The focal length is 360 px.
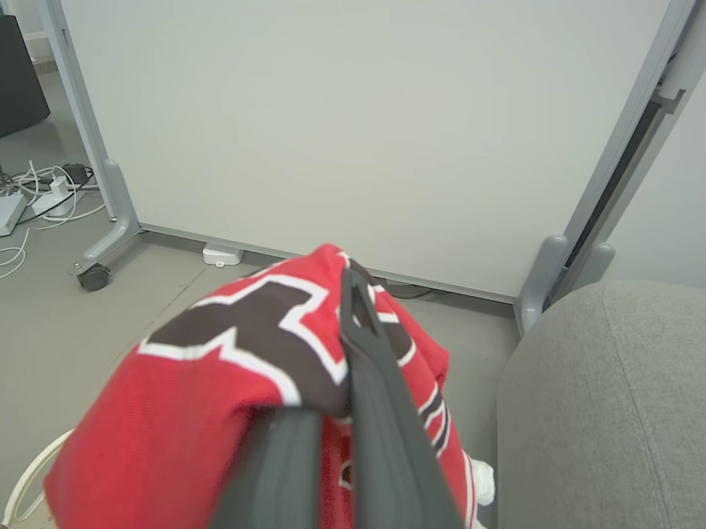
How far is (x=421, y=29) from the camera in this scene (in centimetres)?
51.8

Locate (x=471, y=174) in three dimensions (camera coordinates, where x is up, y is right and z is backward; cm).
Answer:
(15.7, 20.5, -62.9)

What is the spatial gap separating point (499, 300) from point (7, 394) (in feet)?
3.14

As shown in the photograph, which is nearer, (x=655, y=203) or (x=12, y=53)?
(x=655, y=203)

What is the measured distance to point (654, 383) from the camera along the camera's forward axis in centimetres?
29.0

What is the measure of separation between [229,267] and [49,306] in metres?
0.40

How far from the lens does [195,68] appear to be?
0.63 meters

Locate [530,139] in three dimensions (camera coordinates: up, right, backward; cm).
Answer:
(19.8, 28.1, -57.4)

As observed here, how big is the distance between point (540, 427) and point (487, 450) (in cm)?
26.2

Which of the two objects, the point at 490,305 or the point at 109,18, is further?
the point at 490,305

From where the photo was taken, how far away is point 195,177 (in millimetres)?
771

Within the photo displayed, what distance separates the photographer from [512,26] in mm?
490

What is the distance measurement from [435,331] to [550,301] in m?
0.24

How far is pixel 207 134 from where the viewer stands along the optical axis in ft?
2.30

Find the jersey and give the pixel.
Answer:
(225, 383)

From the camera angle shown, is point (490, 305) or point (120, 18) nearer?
point (120, 18)

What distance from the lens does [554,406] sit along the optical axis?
353mm

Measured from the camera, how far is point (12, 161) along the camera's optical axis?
1283 mm
